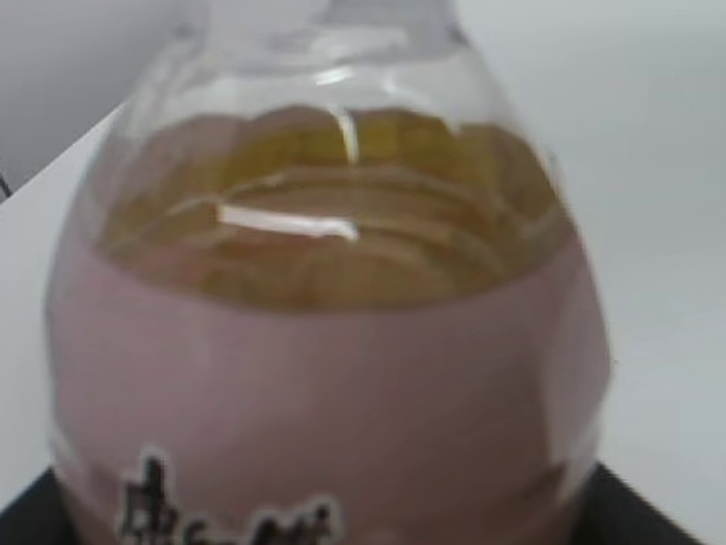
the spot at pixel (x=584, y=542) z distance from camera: 3.7 in.
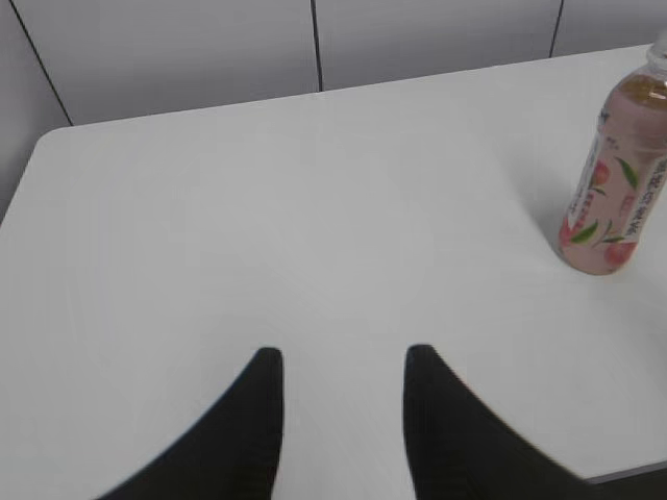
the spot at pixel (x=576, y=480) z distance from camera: 2.8 in.
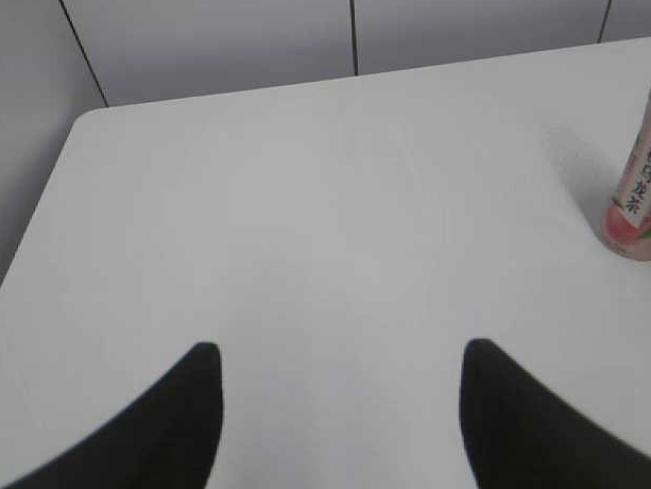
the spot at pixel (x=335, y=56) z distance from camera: 31.6 in.
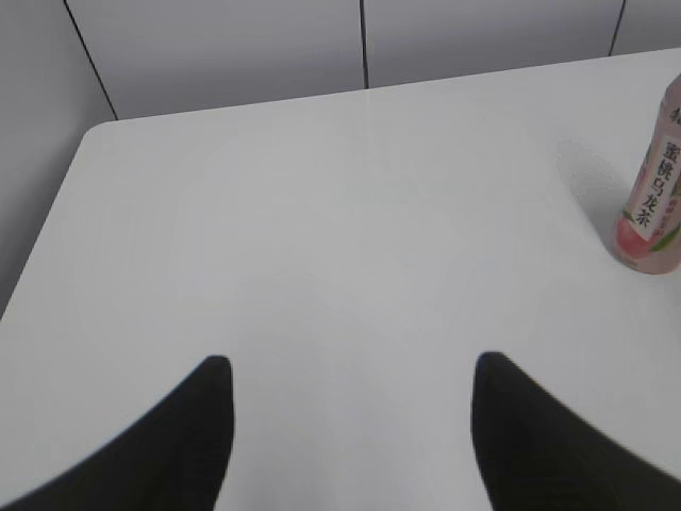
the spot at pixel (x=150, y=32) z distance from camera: 29.6 in.
